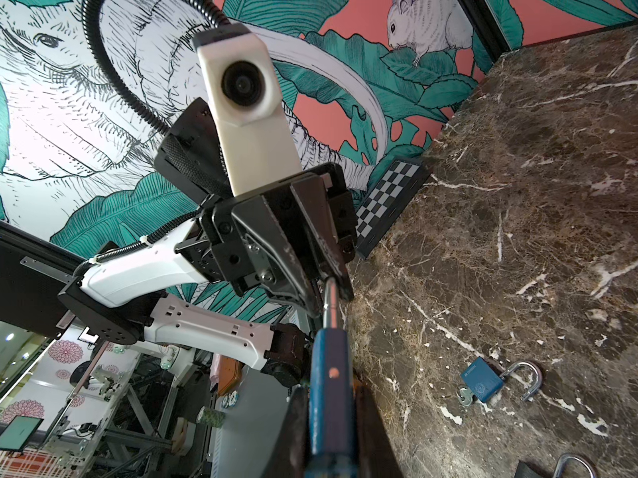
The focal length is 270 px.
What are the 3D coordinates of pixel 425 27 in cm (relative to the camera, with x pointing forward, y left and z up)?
(62.8, -24.9, 45.8)

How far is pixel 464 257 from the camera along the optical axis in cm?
42.9

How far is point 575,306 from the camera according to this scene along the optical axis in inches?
11.22

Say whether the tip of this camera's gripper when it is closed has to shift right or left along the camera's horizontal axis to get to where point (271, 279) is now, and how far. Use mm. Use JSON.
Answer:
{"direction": "left", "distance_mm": 32}

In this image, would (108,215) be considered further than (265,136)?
Yes

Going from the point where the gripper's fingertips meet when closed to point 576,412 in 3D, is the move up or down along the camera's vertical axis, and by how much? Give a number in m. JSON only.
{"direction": "down", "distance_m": 0.102}

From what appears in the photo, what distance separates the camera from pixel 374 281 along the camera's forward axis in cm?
57.9

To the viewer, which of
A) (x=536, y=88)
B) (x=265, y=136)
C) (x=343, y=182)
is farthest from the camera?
(x=536, y=88)

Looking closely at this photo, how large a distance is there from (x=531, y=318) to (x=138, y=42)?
78.0cm

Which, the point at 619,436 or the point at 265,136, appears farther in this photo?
the point at 619,436

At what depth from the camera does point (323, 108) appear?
645 millimetres

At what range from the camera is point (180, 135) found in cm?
21.4

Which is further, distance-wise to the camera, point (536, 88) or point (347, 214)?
point (536, 88)

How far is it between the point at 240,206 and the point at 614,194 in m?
0.429

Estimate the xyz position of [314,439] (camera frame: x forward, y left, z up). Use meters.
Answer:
(0.064, 0.001, -0.046)

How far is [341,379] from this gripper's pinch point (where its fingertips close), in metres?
0.022

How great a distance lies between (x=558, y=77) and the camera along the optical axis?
0.466 metres

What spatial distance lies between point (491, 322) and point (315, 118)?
537mm

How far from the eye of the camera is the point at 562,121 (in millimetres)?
417

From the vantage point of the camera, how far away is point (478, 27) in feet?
2.086

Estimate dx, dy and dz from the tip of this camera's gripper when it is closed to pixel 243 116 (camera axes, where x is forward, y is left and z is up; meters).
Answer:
(0.060, 0.044, 0.117)

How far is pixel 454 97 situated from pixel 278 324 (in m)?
0.685

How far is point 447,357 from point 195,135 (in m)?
0.394

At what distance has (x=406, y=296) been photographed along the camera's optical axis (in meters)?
0.486

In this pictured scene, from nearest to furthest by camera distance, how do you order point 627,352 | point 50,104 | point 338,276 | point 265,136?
point 338,276, point 265,136, point 627,352, point 50,104

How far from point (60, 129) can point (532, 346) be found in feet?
2.868

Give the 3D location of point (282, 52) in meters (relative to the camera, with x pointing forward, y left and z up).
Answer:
(0.590, 0.078, 0.373)
